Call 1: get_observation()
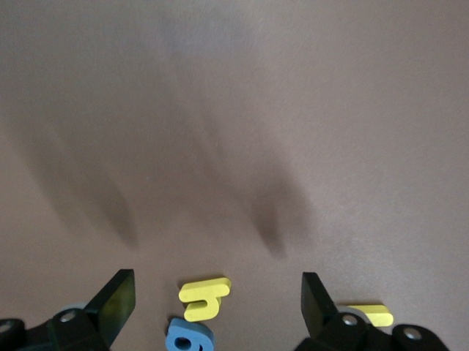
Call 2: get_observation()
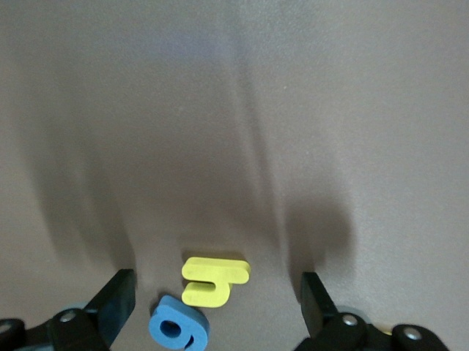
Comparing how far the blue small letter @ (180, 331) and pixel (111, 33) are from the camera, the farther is the blue small letter @ (180, 331).
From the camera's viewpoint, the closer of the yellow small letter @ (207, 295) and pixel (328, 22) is pixel (328, 22).
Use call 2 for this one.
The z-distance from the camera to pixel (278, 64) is 12.5 cm.
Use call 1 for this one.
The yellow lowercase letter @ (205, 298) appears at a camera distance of 18.1 cm.
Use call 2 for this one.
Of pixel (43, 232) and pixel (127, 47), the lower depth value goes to pixel (127, 47).
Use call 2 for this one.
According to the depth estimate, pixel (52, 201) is 14.8 cm from the camera.
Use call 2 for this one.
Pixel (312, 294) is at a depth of 12.8 cm.
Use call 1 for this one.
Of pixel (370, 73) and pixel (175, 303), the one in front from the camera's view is pixel (370, 73).
